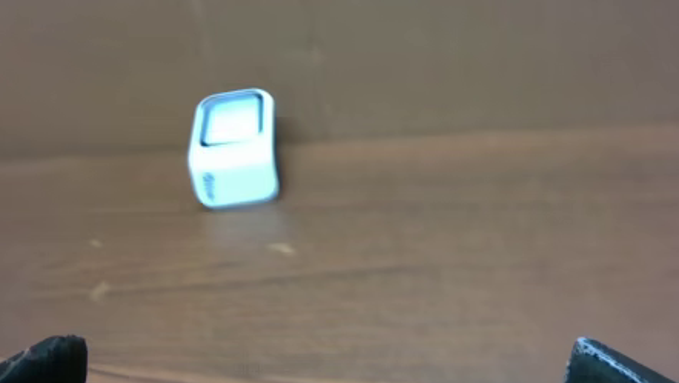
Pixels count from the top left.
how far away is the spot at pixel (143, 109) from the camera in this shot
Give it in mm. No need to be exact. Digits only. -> 703
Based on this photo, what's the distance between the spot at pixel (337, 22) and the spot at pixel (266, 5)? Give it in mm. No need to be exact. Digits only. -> 88
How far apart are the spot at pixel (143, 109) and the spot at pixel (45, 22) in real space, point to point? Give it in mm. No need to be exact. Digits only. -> 175
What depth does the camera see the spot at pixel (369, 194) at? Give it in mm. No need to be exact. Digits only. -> 526
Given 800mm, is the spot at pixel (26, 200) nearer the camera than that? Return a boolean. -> true
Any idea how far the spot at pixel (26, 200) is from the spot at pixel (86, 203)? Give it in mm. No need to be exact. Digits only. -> 107
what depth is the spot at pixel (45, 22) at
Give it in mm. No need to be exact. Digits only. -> 665
